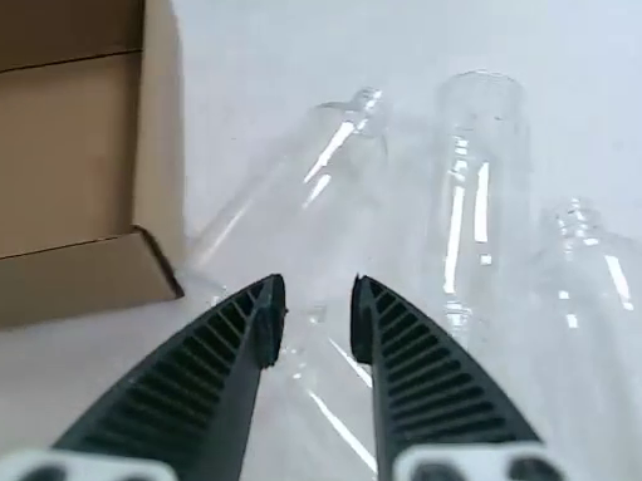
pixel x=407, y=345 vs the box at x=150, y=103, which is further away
the box at x=150, y=103
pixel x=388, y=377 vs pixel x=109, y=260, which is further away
pixel x=109, y=260
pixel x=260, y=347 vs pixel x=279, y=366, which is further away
pixel x=279, y=366
